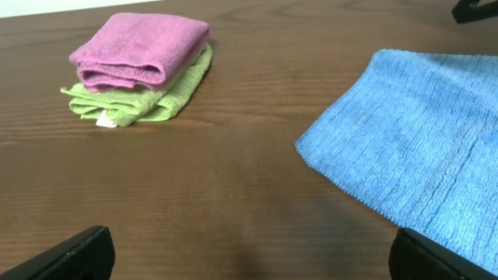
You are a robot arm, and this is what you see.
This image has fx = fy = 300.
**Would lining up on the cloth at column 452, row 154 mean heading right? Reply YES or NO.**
YES

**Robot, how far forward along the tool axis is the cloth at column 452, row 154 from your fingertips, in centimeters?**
Around 16 centimeters to go.

